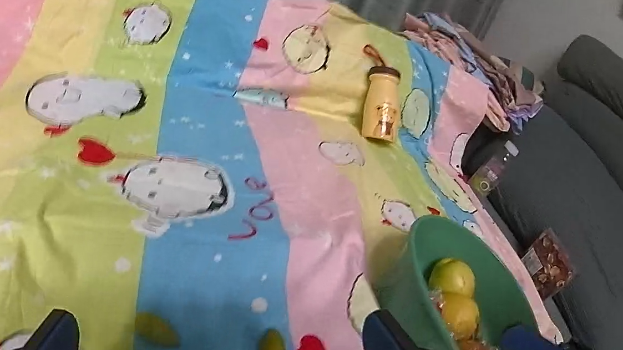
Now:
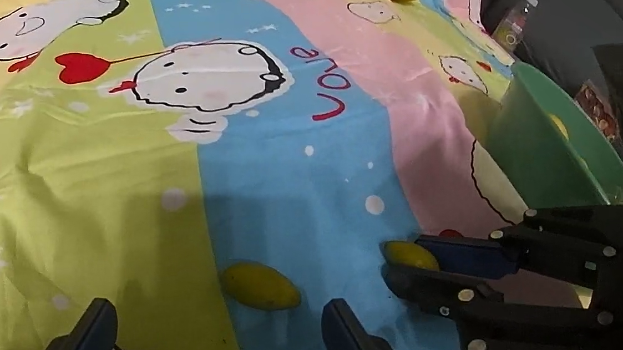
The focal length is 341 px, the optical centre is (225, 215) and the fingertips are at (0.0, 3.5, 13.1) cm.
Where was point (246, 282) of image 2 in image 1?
[151, 325]
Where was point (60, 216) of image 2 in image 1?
[54, 251]
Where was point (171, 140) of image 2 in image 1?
[131, 229]
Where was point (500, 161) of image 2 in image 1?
[379, 293]
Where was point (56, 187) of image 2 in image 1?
[57, 234]
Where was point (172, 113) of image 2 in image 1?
[139, 211]
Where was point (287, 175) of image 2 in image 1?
[198, 270]
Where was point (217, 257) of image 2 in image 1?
[138, 306]
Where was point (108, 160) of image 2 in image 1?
[91, 228]
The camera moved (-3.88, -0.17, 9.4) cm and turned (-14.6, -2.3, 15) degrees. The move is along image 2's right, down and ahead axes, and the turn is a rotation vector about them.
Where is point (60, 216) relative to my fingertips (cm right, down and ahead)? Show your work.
Same point in image 1: (54, 251)
Lens distortion: too large to triangulate
Estimated depth ≈ 13.8 cm
Right of the camera ≈ -7.3 cm
Down from the camera ≈ 0.0 cm
From the fingertips = (right, down, depth) − fingertips = (-7.3, 0.0, 13.8) − (0.0, 3.5, 13.1) = (-7.3, -3.5, 0.7) cm
Between the fingers? no
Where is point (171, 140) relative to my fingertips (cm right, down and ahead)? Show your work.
Same point in image 1: (131, 229)
Lens distortion: small
With the camera's turn undone = (131, 229) rotated by (14.6, 2.3, -15) degrees = (140, 165)
Disparity in x = 140 − 171 = -31 px
Pixels from centre = 140 − 225 = -85 px
Depth = (focal length × move right − pixels from centre × move ahead) / disparity = (341 × (-3.88) − (-85) × 9.4) / (-31) = (-1323.08 − (-799)) / (-31) = -524.08 / (-31) = 16.9 cm
Right of the camera = (x − centre x) × depth / focal length = (171 − 225) × 16.9 / 341 = -2.7 cm
Down from the camera = (y − centre y) × depth / focal length = (140 − 215) × 16.9 / 341 = -3.7 cm
From the fingertips = (right, down, depth) − fingertips = (-2.7, -3.7, 16.9) − (0.0, 3.5, 13.1) = (-2.7, -7.2, 3.8) cm
Between the fingers? no
